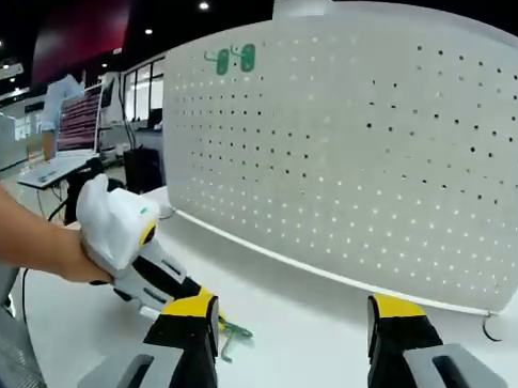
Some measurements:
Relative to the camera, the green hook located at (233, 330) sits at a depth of 22.4 centimeters.
